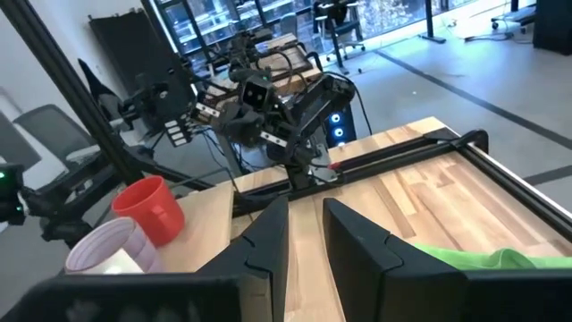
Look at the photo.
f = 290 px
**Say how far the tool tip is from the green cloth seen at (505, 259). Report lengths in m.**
0.417 m

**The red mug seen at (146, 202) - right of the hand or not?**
no

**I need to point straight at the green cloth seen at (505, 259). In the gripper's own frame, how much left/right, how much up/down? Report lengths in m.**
right 0.287 m, then down 0.206 m

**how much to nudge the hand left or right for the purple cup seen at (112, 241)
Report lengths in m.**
left 0.240 m

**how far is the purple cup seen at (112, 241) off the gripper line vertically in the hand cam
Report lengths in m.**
down 0.178 m

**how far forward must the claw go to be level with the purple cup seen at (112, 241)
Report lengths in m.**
0.224 m

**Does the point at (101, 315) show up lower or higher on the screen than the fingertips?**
lower

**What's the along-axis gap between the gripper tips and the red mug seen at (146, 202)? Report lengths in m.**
0.282 m

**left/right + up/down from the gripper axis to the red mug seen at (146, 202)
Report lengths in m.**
left 0.216 m, then down 0.152 m

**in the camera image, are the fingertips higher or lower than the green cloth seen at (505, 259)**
higher

